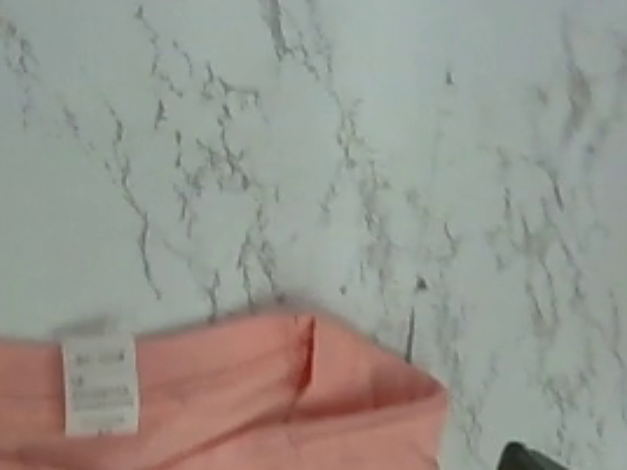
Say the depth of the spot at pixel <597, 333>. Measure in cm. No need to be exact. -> 43 cm
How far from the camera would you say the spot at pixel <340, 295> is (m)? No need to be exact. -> 0.36 m
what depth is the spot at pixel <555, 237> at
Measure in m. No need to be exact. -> 0.41 m
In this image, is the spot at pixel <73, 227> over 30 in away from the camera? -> No
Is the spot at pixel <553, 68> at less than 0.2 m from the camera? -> No
